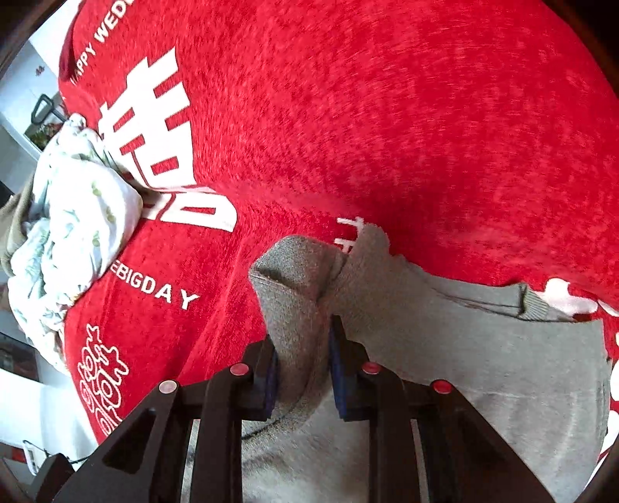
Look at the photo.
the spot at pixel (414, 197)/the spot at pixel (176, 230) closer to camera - The spot at pixel (414, 197).
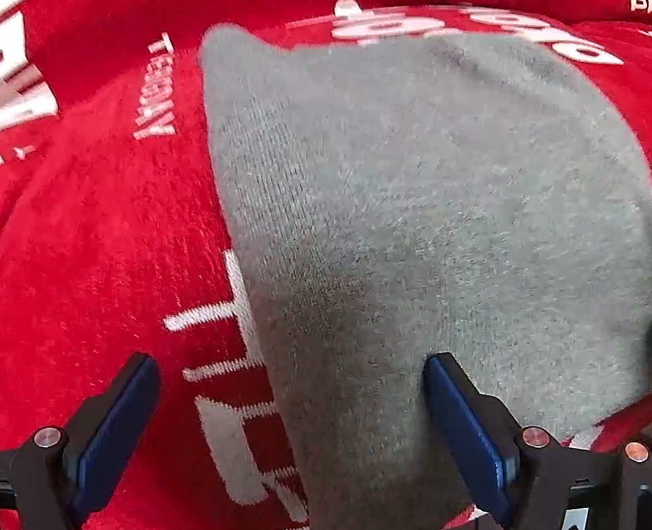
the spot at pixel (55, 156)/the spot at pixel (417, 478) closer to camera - The spot at pixel (417, 478).
